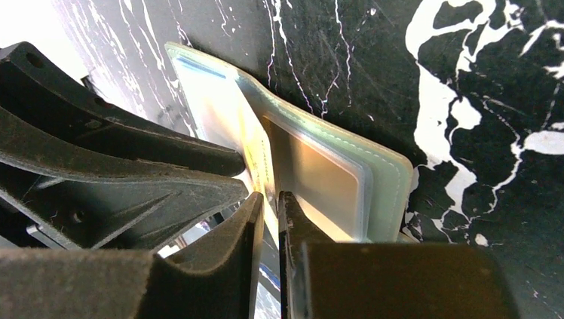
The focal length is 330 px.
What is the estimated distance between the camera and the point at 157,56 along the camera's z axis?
233 mm

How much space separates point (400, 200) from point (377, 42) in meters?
0.05

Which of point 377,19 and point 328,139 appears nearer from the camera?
point 377,19

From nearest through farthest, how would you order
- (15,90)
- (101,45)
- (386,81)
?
(386,81), (15,90), (101,45)

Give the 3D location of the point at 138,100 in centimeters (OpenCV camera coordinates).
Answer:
(-15.7, -6.5, 35.9)

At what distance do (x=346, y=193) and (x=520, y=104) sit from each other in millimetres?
66

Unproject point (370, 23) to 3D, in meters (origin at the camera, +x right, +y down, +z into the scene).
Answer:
(0.024, -0.037, 0.089)

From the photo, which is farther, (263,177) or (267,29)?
(263,177)

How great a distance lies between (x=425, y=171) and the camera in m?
0.10

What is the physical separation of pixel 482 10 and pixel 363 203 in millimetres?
71

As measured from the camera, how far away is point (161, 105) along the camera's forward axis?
29.7cm

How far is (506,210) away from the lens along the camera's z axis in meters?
0.09

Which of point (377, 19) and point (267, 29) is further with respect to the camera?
point (267, 29)

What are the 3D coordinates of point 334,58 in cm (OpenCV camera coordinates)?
(1.7, -3.3, 10.6)

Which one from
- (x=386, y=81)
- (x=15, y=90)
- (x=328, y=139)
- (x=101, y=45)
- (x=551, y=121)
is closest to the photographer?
(x=551, y=121)

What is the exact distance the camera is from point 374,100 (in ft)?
0.34

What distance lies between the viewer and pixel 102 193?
0.15 metres

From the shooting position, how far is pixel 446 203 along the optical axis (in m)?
0.10

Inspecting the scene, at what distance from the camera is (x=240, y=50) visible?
0.15m

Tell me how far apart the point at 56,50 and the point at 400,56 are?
60.0 cm

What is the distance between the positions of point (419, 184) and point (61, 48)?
60.4 cm

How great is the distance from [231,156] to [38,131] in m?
0.09

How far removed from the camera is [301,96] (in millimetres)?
130
